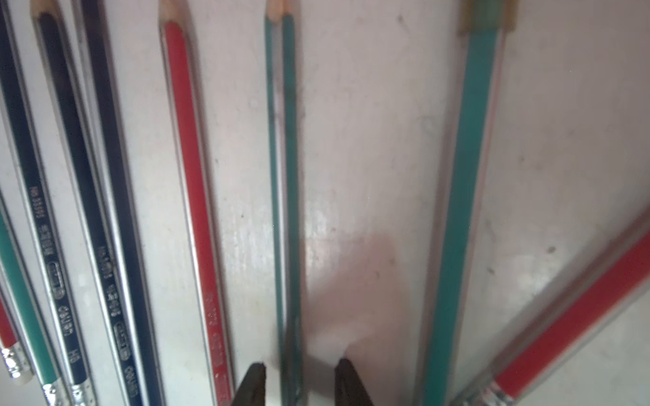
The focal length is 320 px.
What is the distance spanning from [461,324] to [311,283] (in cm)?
3.9

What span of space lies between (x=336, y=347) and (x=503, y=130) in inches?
2.72

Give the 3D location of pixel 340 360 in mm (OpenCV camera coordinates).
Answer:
(4, 43, 95)

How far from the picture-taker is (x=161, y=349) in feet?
0.383

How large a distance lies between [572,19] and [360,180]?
50 millimetres

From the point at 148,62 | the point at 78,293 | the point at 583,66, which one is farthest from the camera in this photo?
the point at 78,293

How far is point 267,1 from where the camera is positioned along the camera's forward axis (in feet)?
0.249

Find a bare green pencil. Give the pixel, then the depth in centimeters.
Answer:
[287,157], 8.4 centimeters

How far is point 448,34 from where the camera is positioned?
69 millimetres

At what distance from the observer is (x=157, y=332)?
11.5 centimetres

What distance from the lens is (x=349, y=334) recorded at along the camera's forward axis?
0.307ft

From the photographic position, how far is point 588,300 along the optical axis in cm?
7.4

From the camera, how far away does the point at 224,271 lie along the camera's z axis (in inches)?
3.94

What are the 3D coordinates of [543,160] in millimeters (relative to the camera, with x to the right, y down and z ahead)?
(46, -8, 71)

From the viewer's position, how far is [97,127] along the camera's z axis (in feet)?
0.314

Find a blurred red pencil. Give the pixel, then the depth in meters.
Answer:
(634, 267), 0.070 meters

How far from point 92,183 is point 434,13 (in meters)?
0.113

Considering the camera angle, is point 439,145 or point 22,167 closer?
point 439,145

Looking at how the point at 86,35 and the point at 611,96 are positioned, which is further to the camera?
the point at 86,35
